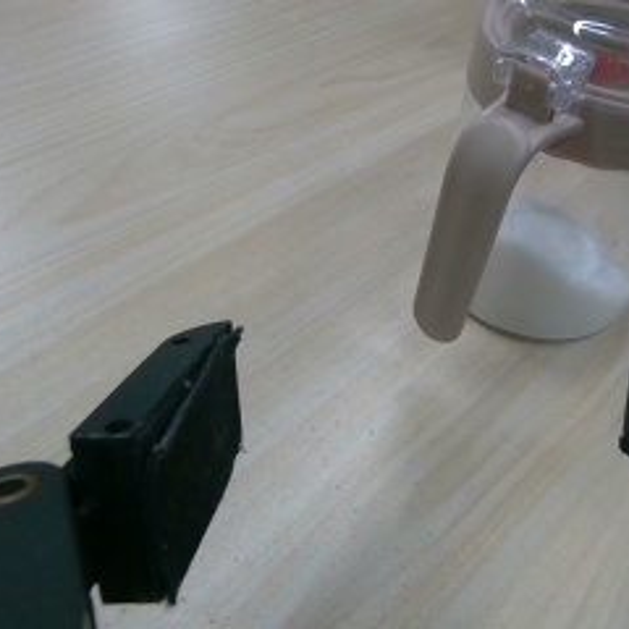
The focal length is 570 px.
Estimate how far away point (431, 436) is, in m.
0.179
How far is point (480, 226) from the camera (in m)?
0.141
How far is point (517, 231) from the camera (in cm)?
18.3
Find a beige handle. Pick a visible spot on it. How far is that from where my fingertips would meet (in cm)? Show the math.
Where the fingertips would meet: pixel (436, 352), depth ~ 11.4 cm
Beige handle: pixel (504, 137), depth ~ 13.2 cm
Forward = object depth - fingertip depth = 13.2 - 11.4 = 1.8 cm
Right of the fingertips ~ 1.7 cm
Down from the fingertips ~ -4.9 cm
Total distance = sqrt(forward**2 + right**2 + down**2) = sqrt(1.8**2 + 1.7**2 + (-4.9)**2) = 5.5 cm
